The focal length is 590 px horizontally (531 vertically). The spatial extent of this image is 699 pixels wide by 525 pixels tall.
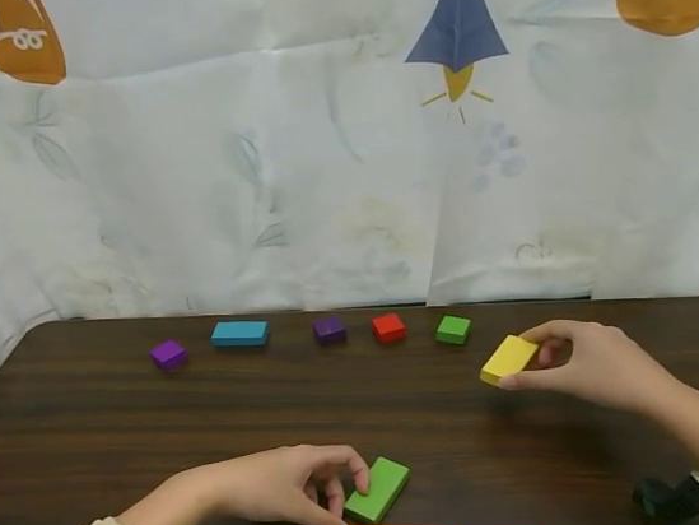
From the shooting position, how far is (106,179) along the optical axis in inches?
24.16

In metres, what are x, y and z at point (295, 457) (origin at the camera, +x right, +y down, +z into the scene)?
(-0.040, 0.160, 0.420)

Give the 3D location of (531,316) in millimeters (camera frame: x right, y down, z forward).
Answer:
(209, 69, 679)

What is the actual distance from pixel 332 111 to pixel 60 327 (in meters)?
0.449

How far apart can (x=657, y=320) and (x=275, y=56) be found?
19.38 inches

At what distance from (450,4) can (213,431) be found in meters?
0.463

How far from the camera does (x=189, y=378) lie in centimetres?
62.4

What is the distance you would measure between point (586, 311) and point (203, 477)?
49.0 centimetres

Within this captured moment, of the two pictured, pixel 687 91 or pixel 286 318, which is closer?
pixel 687 91

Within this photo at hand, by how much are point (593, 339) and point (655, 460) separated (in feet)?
0.436

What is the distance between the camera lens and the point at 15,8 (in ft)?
1.697

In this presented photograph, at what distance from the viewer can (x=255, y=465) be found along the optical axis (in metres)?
0.400

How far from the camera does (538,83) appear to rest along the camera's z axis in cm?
57.2

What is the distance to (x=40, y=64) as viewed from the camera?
549 millimetres

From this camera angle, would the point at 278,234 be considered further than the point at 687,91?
Yes

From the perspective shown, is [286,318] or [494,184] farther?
[286,318]

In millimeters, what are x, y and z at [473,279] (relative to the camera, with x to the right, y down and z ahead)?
(145, 23, 701)

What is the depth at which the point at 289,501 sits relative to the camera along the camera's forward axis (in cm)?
39.7

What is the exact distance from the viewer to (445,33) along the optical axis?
51.0 centimetres

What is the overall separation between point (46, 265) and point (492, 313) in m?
0.527

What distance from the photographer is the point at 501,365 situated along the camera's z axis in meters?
0.516
